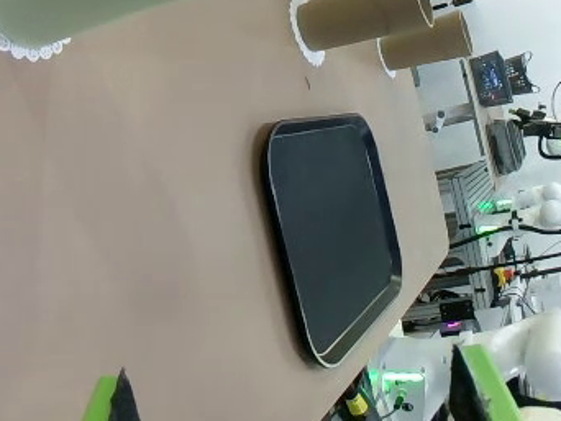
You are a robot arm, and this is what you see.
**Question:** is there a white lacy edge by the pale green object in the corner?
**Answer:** yes, there is

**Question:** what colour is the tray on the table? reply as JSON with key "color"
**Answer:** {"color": "black"}

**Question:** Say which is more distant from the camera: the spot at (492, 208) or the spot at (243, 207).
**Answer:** The spot at (492, 208).

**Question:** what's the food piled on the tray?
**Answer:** no food, the tray is empty

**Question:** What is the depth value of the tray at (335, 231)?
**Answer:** 701 mm.

